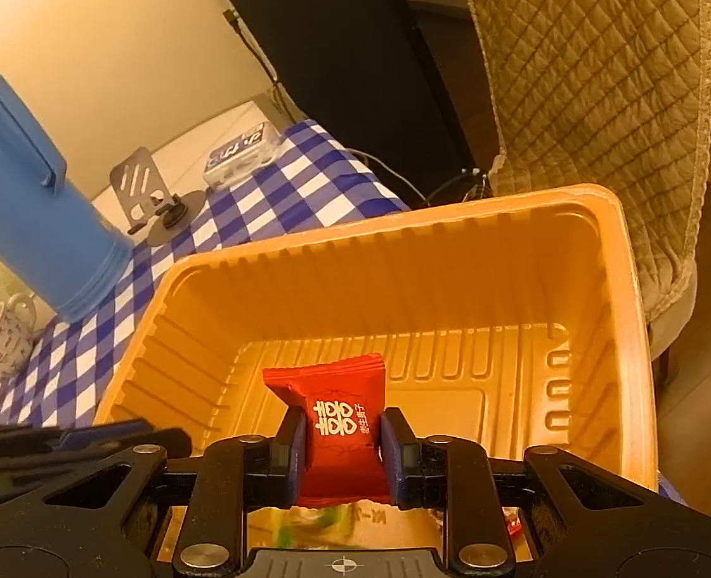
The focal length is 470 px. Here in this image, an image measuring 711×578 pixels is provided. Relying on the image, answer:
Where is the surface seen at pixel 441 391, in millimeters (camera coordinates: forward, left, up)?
(237, -44, -52)

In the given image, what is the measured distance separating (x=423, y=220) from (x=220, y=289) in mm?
145

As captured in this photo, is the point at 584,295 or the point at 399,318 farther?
the point at 399,318

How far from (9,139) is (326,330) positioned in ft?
1.288

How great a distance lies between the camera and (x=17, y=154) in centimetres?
39.1

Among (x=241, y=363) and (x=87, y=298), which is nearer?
(x=241, y=363)

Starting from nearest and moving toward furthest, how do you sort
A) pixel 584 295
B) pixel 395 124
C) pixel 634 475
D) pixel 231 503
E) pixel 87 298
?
pixel 231 503 < pixel 634 475 < pixel 584 295 < pixel 87 298 < pixel 395 124

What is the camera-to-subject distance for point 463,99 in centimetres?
192.2

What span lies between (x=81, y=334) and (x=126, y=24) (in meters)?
0.822

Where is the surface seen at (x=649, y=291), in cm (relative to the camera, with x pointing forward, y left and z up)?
(55.8, -40.0, 0.0)

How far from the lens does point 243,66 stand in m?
1.058

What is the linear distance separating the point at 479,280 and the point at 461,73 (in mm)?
2172

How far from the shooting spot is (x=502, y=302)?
235 millimetres

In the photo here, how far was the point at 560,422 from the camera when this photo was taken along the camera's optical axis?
196mm

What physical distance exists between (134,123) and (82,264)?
28.26 inches

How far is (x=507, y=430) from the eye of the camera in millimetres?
207

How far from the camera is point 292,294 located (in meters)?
0.280

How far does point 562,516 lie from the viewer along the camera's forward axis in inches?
2.50

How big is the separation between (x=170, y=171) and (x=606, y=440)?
65.5 centimetres

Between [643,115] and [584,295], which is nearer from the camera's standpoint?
[584,295]

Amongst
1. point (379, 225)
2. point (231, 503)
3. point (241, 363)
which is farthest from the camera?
point (241, 363)

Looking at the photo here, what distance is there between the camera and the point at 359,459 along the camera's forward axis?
13.1 cm

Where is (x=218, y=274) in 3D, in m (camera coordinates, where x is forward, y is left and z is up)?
(0.292, 0.087, 0.010)
